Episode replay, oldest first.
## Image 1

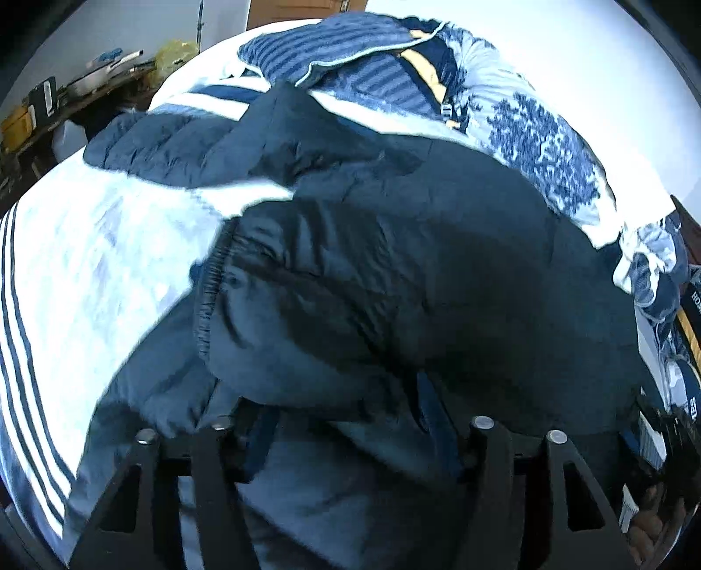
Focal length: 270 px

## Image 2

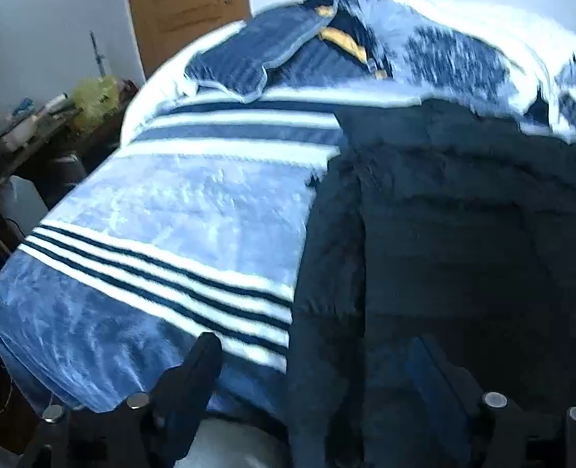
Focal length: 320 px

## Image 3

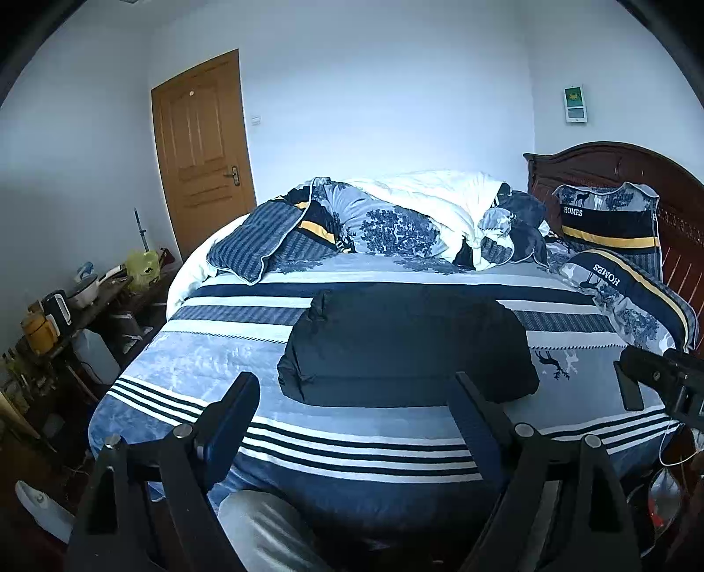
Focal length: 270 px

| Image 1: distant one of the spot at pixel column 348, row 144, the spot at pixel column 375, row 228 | The spot at pixel column 348, row 144 |
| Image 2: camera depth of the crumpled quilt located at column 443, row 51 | 73.5 cm |
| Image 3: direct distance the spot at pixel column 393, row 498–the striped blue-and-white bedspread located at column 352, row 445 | 12.3 cm |
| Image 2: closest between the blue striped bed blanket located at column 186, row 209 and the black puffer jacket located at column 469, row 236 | The black puffer jacket |
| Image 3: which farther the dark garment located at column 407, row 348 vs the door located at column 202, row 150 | The door |
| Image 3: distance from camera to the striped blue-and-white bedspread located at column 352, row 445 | 42.7 cm |
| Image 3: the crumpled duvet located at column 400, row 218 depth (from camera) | 105.1 cm |
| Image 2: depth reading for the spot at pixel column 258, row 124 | 67.1 cm |
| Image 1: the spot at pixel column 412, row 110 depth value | 56.5 cm |
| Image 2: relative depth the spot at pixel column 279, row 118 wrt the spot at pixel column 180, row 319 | 38.2 cm |
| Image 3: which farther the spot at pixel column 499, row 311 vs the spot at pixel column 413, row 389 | The spot at pixel column 499, row 311 |
